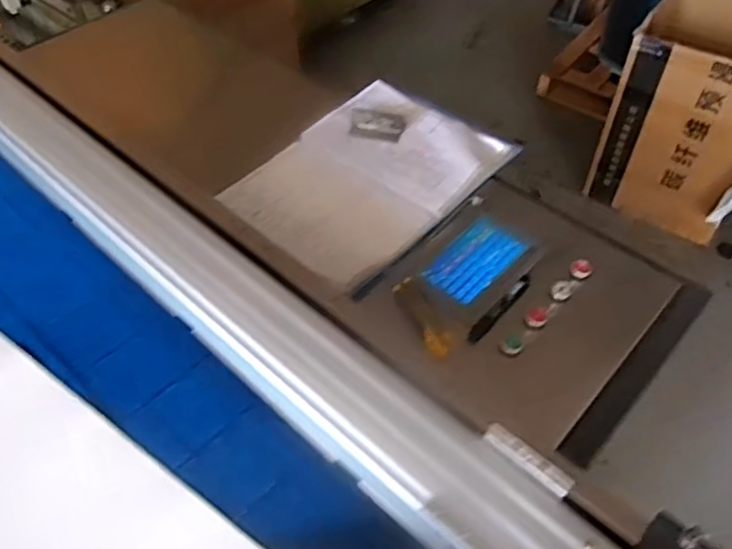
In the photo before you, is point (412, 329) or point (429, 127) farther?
point (429, 127)

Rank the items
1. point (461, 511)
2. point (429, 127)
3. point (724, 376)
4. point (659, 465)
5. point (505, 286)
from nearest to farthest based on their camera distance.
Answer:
point (461, 511) < point (505, 286) < point (429, 127) < point (659, 465) < point (724, 376)

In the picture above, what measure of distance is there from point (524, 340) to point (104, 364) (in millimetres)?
550

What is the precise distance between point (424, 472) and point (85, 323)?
1.704 feet

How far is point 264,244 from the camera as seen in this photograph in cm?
82.0

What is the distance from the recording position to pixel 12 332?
0.825 metres

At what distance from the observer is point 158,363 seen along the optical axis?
78.0 centimetres

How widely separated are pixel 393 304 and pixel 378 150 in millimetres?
350

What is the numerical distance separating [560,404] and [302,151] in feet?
1.946

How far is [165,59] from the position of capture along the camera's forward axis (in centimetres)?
148.7

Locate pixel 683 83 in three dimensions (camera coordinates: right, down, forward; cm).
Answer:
(84.4, -50.7, 164.4)

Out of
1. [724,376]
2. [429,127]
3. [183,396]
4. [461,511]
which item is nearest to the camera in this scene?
[461,511]

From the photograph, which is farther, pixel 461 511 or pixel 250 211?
pixel 250 211

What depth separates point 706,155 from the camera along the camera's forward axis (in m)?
1.721

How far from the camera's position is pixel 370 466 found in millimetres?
603

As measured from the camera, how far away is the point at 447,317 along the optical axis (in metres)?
0.836

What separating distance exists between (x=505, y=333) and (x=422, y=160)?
13.79 inches

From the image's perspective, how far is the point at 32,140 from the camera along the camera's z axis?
91.5 cm

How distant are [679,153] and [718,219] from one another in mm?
230

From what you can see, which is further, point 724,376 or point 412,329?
point 724,376

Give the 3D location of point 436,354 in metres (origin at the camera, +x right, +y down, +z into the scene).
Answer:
(0.089, 0.101, 0.781)

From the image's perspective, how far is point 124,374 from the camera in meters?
0.775

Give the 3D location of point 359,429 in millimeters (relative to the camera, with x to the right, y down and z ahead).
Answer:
(-7, 153, 611)
